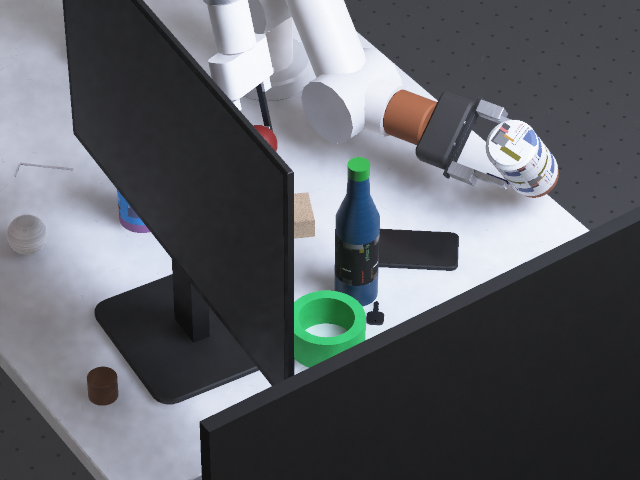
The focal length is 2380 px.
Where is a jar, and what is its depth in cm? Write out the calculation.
Location: (522, 158)
Endpoints: (503, 175), (542, 142)
Span in pixels = sqrt((542 - 503)**2 + (175 - 142)**2) = 51 px
True span ~ 7.0 cm
Depth = focal length * true span / span in pixels = 2380 * 7.0 / 51 = 326.7 cm
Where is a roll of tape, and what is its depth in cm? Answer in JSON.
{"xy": [326, 313], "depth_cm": 322.8}
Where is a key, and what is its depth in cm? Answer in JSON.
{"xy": [375, 315], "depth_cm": 324.9}
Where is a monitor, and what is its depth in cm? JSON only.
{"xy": [186, 204], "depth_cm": 300.6}
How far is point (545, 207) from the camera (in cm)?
342.3
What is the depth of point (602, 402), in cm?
309.9
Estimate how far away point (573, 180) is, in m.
4.769
